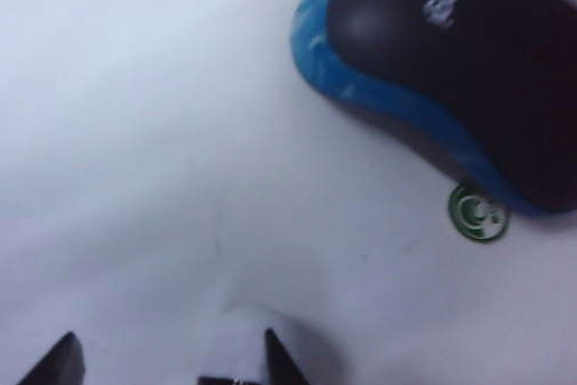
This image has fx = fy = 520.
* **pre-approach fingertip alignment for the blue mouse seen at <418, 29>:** right by 0.054 m, up by 0.037 m
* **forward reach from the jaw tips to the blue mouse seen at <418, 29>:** 0.060 m
